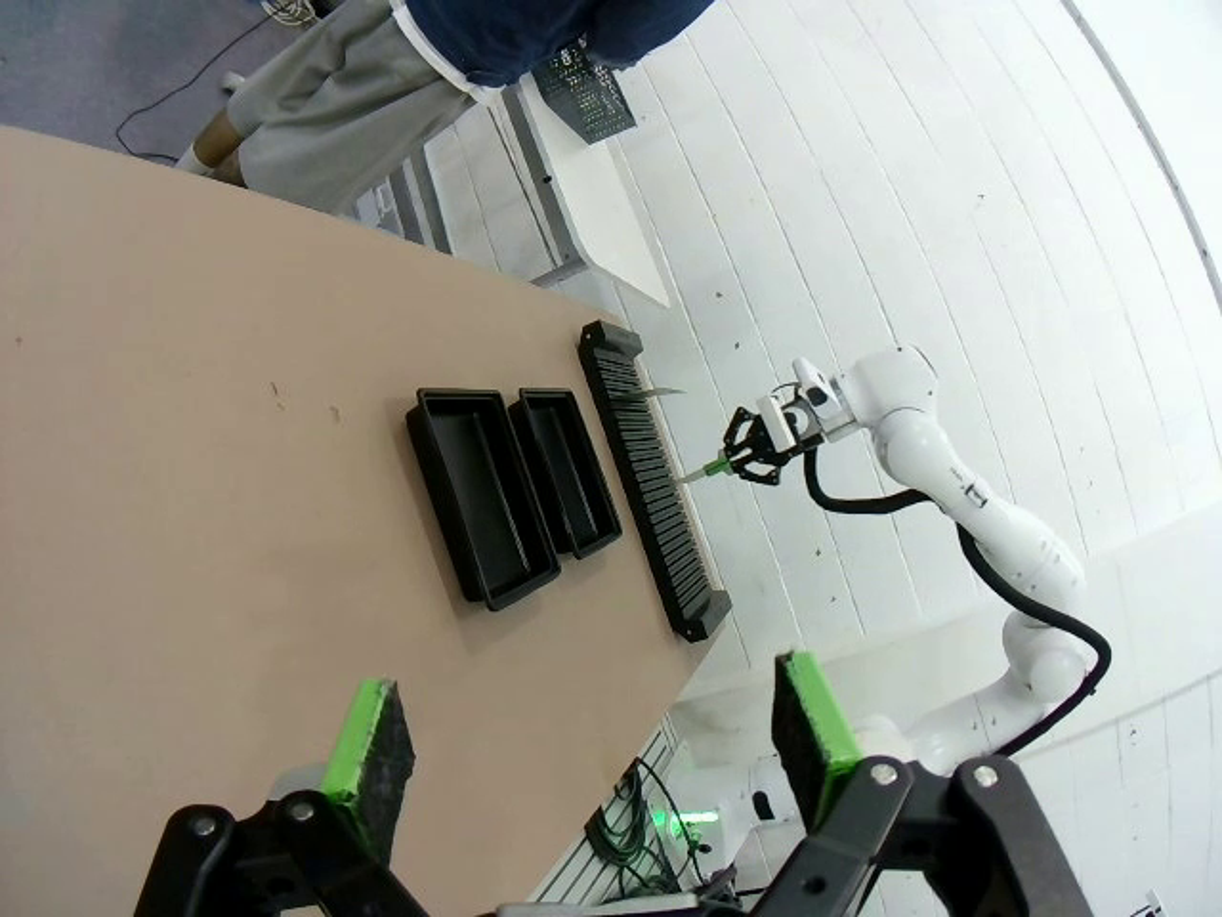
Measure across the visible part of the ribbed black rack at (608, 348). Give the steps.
Real size ≈ 48.2 cm
Edges: (599, 320), (708, 636)
Apparent size = √((708 − 599)² + (636 − 320)²) = 334 px
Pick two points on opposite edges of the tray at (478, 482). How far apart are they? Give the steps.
Real size ≈ 19.1 cm
Edges: (447, 389), (518, 599)
Apparent size = √((518 − 447)² + (599 − 389)²) = 222 px
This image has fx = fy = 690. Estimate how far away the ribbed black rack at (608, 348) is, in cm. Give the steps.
Depth = focal length × real size ÷ apparent size = 690 × 48.2 ÷ 334 = 99.6 cm
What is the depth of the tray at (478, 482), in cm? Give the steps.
Depth = focal length × real size ÷ apparent size = 690 × 19.1 ÷ 222 = 59.4 cm
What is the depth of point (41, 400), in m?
0.264
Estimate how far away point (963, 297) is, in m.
1.865
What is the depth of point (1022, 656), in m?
0.800
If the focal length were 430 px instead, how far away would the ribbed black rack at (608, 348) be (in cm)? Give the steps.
Depth = focal length × real size ÷ apparent size = 430 × 48.2 ÷ 334 = 62.1 cm
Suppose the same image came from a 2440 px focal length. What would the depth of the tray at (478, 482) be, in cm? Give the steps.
Depth = focal length × real size ÷ apparent size = 2440 × 19.1 ÷ 222 = 209.9 cm
